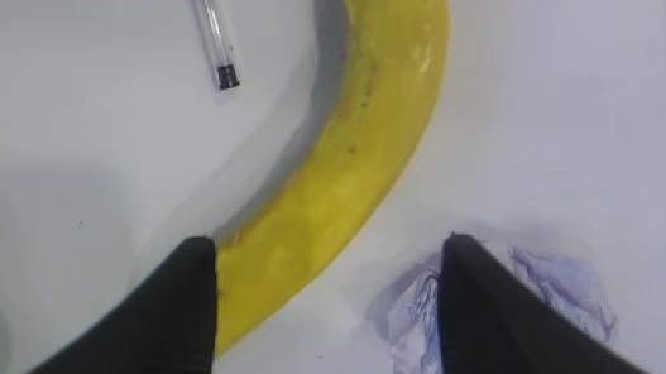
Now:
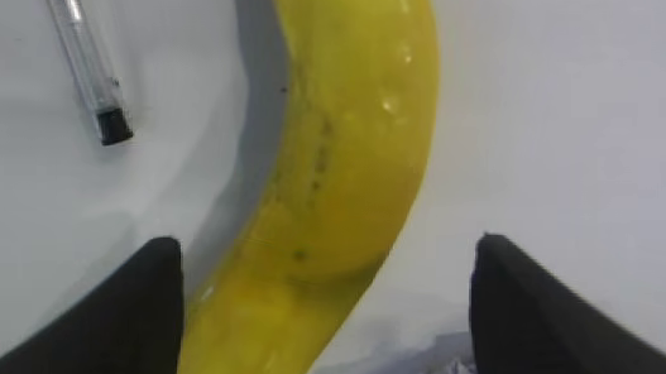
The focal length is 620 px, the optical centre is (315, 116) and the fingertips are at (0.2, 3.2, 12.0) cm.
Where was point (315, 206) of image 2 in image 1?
[363, 118]
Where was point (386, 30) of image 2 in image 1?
[414, 7]
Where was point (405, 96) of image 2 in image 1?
[424, 50]
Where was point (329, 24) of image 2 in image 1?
[377, 3]
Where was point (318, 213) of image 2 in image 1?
[365, 122]
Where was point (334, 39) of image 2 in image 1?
[380, 12]
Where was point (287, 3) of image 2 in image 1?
out of view
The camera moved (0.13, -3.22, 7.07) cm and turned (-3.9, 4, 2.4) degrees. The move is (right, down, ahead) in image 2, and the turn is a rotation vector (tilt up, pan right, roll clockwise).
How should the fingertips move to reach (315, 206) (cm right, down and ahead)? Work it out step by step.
Match in image 1: (363, 118)
Lens distortion: small
Without the rotation = (363, 118) rotated by (3.9, -4, -2.4) degrees = (319, 75)
Parallax in y = 75 - 206 = -131 px
Pixels from centre = 75 - 116 = -41 px
Depth = (focal length · move down - pixels from centre · move ahead) / parallax = (620 · (-3.22) - (-41) · 7.07) / (-131) = (-1996.4 - (-289.87)) / (-131) = -1706.53 / (-131) = 13.0 cm
Right of the camera = (x - centre x) · depth / focal length = (315 - 315) · 13.0 / 620 = 0.0 cm
Down from the camera = (y - centre y) · depth / focal length = (206 - 116) · 13.0 / 620 = 1.9 cm
From the fingertips = (right, down, depth) - fingertips = (0.0, 1.9, 13.0) - (0.2, 3.2, 12.0) = (-0.2, -1.3, 1.0) cm
Would the fingertips close on that exact spot? maybe
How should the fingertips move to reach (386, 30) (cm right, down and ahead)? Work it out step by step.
Match in image 1: (414, 7)
Lens distortion: small
Without the rotation = (414, 7) rotated by (3.9, -4, -2.4) degrees = (366, -39)
Parallax in y = -39 - 30 = -69 px
Pixels from centre = -39 - 116 = -155 px
Depth = (focal length · move down - pixels from centre · move ahead) / parallax = (620 · (-3.22) - (-155) · 7.07) / (-69) = (-1996.4 - (-1095.85)) / (-69) = -900.55 / (-69) = 13.1 cm
Right of the camera = (x - centre x) · depth / focal length = (386 - 315) · 13.1 / 620 = 1.5 cm
Down from the camera = (y - centre y) · depth / focal length = (30 - 116) · 13.1 / 620 = -1.8 cm
From the fingertips = (right, down, depth) - fingertips = (1.5, -1.8, 13.1) - (0.2, 3.2, 12.0) = (1.3, -5.0, 1.1) cm
Would the fingertips close on that exact spot? no
